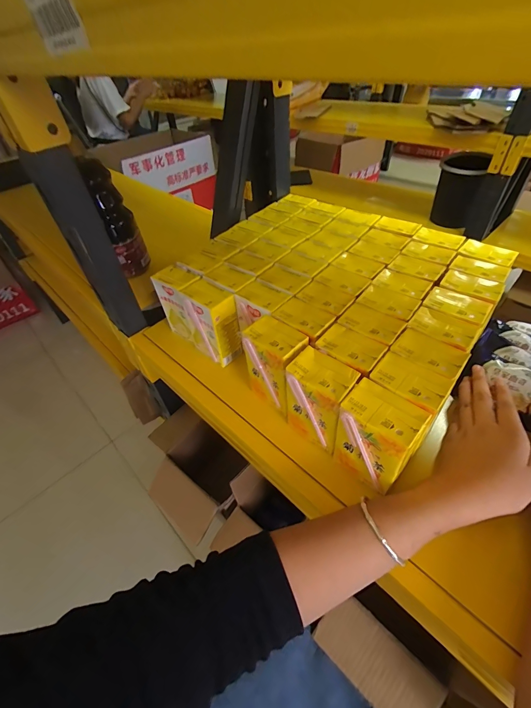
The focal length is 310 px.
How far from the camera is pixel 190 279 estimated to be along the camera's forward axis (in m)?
0.431

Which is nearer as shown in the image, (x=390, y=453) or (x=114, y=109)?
(x=390, y=453)

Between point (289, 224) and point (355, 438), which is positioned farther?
point (289, 224)

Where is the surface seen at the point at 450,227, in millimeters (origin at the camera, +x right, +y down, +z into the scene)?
(800, -547, 1356)

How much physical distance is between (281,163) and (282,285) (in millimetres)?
308

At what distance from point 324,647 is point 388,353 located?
1.331 ft

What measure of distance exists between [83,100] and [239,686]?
2495mm

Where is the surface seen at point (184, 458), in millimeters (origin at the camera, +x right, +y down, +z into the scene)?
(-164, 212, 633)

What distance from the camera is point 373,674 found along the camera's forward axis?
0.390m

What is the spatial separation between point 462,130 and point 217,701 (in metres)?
1.553

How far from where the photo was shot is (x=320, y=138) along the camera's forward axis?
7.363 ft

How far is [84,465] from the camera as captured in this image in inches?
44.88

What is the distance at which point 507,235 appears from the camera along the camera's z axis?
1.606 metres

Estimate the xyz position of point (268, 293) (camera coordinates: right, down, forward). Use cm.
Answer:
(0.4, -7.7, 39.6)

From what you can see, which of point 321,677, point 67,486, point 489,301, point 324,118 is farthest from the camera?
point 324,118

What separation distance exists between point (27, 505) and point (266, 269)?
3.869ft

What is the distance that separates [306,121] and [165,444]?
1.596 m

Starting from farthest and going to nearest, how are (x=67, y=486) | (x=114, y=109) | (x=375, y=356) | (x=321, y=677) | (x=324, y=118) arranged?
1. (x=114, y=109)
2. (x=324, y=118)
3. (x=67, y=486)
4. (x=321, y=677)
5. (x=375, y=356)

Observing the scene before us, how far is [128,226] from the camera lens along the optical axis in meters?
0.591

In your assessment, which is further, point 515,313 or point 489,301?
point 515,313

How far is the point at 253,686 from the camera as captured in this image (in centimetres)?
37.8

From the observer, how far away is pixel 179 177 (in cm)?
174.6

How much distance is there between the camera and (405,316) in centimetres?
34.7
